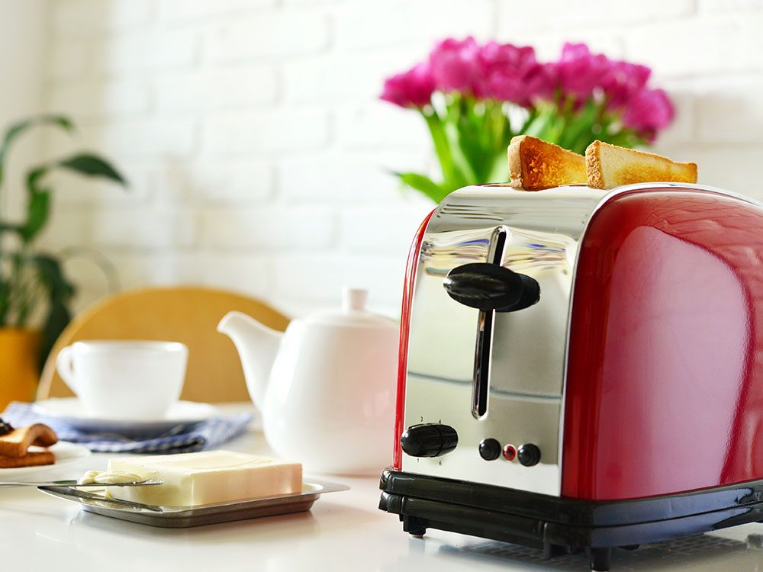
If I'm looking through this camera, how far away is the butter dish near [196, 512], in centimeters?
95.9 cm
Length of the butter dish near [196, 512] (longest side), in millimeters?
189 mm
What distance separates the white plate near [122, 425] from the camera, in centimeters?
128.4 cm
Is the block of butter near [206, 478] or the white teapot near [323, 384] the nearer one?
the block of butter
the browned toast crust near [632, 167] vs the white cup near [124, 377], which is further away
the white cup
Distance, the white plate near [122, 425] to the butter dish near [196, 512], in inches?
13.4 in
